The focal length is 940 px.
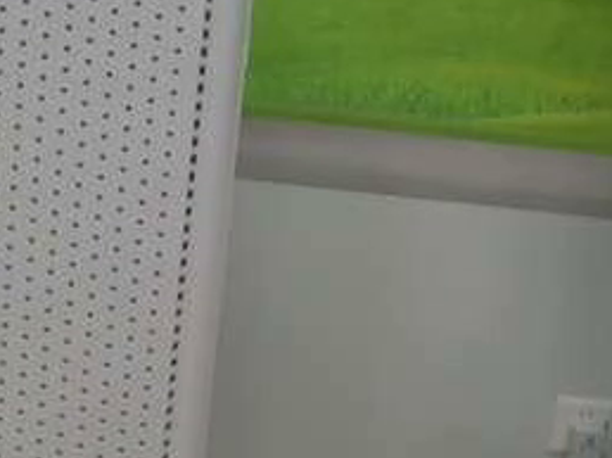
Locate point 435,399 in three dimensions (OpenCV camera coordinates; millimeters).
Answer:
(183, 244, 1318)

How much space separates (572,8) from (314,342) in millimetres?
567

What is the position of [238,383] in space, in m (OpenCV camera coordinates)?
(-0.096, 0.219, 1.310)

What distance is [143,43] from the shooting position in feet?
2.381

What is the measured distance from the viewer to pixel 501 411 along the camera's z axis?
1.321 meters

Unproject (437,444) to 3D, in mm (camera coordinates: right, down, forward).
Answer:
(188, 311, 1327)

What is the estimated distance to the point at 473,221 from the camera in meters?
1.285

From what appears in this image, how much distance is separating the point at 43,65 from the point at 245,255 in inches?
23.33

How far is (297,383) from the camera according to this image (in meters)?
1.311

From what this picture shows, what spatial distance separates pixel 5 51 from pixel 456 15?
2.273 ft

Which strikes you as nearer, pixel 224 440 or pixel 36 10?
pixel 36 10

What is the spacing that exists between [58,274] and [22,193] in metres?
0.070

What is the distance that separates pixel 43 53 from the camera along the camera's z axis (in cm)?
72.4

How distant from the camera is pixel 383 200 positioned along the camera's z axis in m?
1.278

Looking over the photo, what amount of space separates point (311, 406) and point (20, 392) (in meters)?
0.622

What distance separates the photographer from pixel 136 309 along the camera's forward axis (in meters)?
0.751

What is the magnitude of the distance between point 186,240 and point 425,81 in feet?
1.984

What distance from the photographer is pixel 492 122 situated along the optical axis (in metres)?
1.267

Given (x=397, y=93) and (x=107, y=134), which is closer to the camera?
(x=107, y=134)

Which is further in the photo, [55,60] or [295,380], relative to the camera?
[295,380]

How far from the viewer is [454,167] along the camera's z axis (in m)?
1.274
